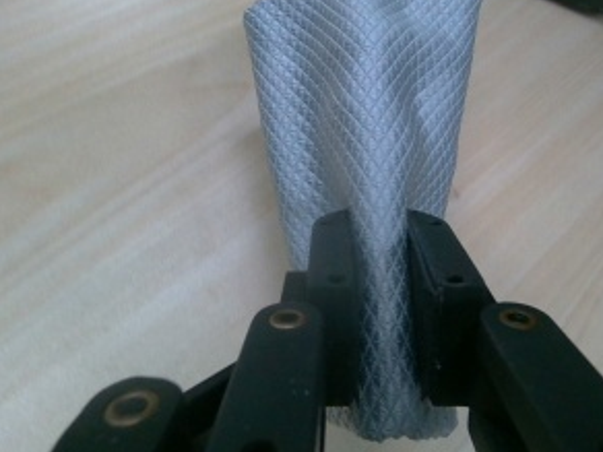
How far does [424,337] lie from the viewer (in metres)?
0.082

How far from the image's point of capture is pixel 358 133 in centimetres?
9.8

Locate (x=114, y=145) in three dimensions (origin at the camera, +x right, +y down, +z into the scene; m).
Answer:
(-0.068, -0.029, 0.168)

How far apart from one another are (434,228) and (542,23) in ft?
0.620

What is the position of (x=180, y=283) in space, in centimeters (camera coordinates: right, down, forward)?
(-4.0, 1.9, 15.4)

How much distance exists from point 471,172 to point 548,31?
0.099 meters

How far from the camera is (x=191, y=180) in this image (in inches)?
6.56

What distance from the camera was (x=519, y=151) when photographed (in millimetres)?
190

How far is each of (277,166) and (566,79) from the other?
0.555 feet

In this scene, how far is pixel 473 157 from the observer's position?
0.186 metres

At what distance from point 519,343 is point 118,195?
0.461 ft

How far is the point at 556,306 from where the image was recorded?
168mm

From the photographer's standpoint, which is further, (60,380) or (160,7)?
(160,7)

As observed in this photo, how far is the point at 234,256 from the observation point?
0.523ft

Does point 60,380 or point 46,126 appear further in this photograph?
point 46,126

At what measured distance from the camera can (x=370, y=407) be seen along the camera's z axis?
87 millimetres

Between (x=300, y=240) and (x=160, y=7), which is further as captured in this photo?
(x=160, y=7)

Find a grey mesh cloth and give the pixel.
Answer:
(366,128)
